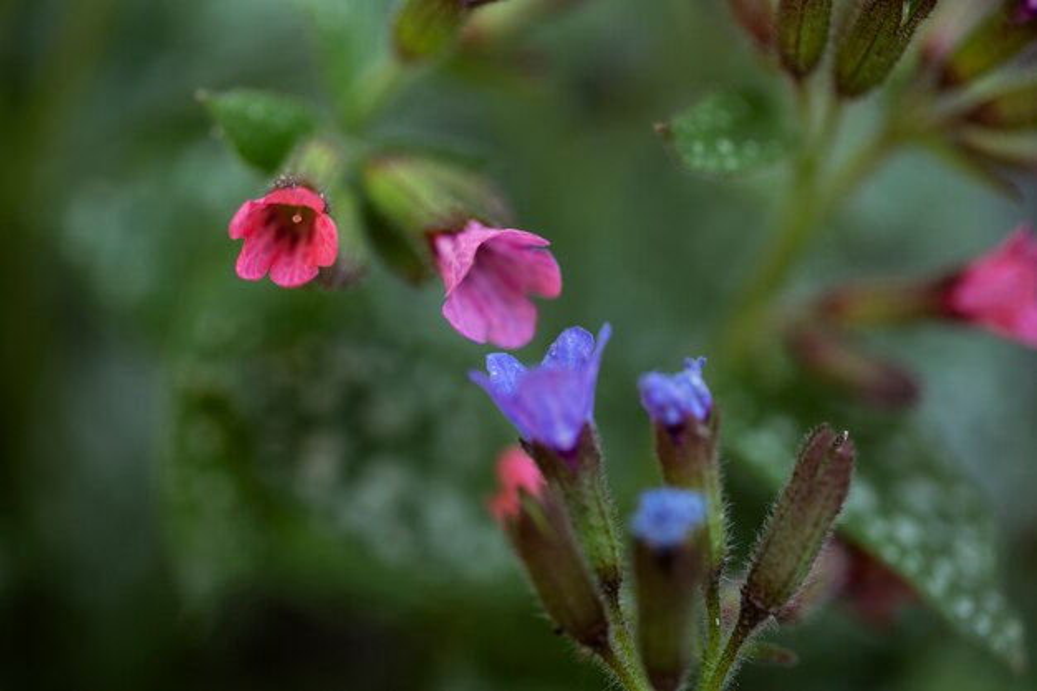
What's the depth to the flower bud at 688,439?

5.9 inches

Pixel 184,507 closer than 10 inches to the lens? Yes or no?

yes

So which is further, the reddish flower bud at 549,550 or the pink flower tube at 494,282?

the pink flower tube

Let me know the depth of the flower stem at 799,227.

7.5 inches

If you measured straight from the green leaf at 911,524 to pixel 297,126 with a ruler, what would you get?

2.4 inches

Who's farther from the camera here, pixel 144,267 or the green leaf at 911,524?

pixel 144,267

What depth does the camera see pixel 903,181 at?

10.0 inches

